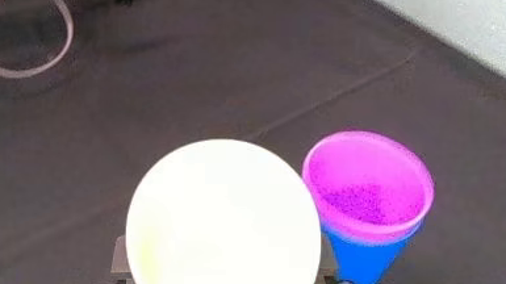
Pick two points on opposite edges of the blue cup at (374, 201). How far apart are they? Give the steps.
Real span ≈ 6.9 cm
Edge pixels: (350, 132), (395, 258)
Apparent span = √((395 − 350)² + (258 − 132)²) = 134 px
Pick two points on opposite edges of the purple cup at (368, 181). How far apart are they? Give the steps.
Real span ≈ 6.8 cm
Edge pixels: (350, 132), (396, 255)
Apparent span = √((396 − 350)² + (255 − 132)²) = 131 px
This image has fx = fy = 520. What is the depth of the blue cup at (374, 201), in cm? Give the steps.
Distance from the camera = focal length × real span ÷ apparent span = 520 × 6.9 ÷ 134 = 26.8 cm
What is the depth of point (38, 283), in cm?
31.8
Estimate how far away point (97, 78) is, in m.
0.471
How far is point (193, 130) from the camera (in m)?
0.422
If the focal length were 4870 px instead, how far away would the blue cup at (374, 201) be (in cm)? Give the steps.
Distance from the camera = focal length × real span ÷ apparent span = 4870 × 6.9 ÷ 134 = 250.8 cm
